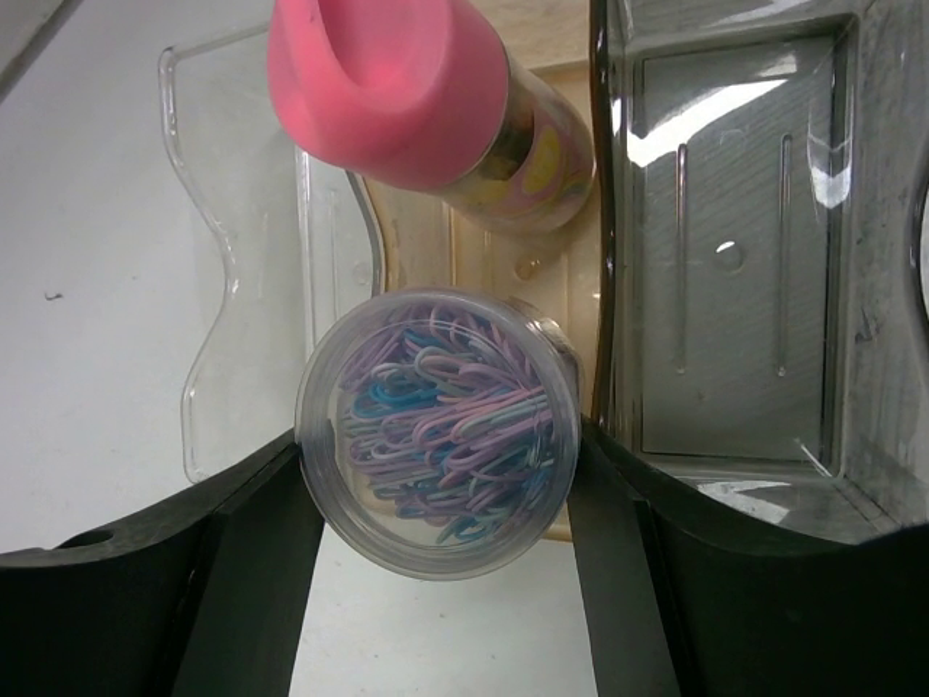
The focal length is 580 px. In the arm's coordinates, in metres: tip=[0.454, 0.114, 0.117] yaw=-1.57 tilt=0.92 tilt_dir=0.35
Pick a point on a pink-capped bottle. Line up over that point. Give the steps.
Pink-capped bottle: at (404, 93)
Going straight down, the gripper lands at: (447, 426)
Gap right in the image ≈ 0.015 m, ignoring height (the point only appears left of the landing spot because of the viewpoint)
Gap up in the image ≈ 0.065 m
Image right, in the arm's axes = (cos(yaw), sin(yaw)) = (cos(-1.57), sin(-1.57)) = (0.001, -1.000)
Image up, in the arm's axes = (-sin(yaw), cos(yaw)) = (1.000, 0.001)
Move = gap right * image right + gap up * image up = 0.015 * (0.001, -1.000) + 0.065 * (1.000, 0.001) = (0.065, -0.015) m
Target = tip + move = (0.454, 0.114) + (0.065, -0.015) = (0.519, 0.099) m
Distance to move = sqrt(0.065^2 + (-0.015)^2) = 0.067 m
Lined up before moving (within 0.02 m)? 0.067 >= 0.02, so no
